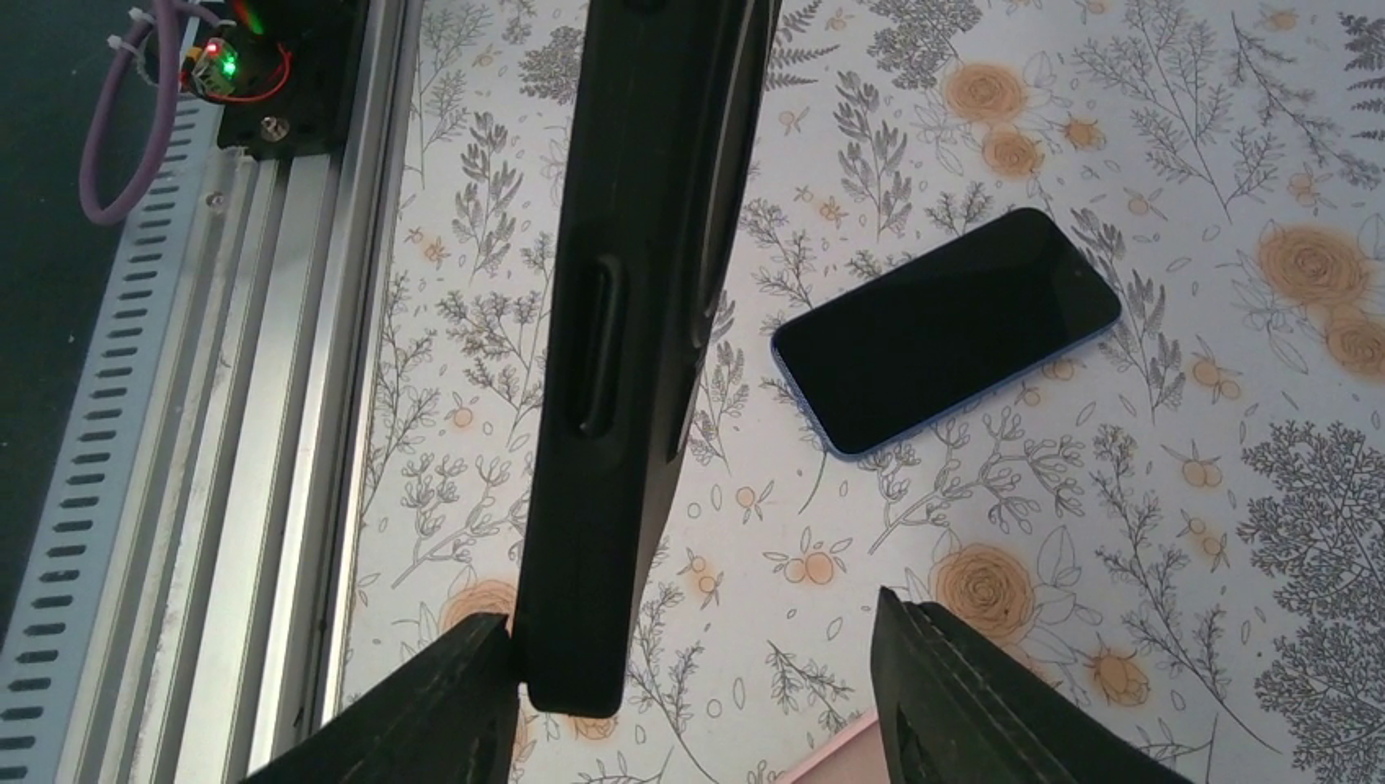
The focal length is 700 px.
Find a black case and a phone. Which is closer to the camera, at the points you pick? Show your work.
Black case: pixel (675, 53), depth ≈ 6.5 cm
Phone: pixel (993, 302), depth ≈ 31.8 cm
Compare the depths: 6.5 < 31.8
Closer to the camera: black case
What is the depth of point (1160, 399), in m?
0.303
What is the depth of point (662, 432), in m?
0.085
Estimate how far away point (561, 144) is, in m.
0.382
